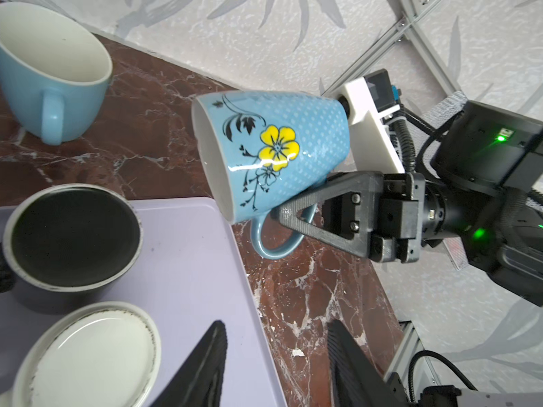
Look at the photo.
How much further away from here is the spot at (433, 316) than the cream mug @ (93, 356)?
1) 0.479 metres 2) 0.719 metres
1

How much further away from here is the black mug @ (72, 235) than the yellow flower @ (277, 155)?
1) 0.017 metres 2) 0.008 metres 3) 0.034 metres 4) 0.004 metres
3

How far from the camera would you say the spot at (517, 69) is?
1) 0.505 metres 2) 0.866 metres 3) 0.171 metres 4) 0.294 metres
1

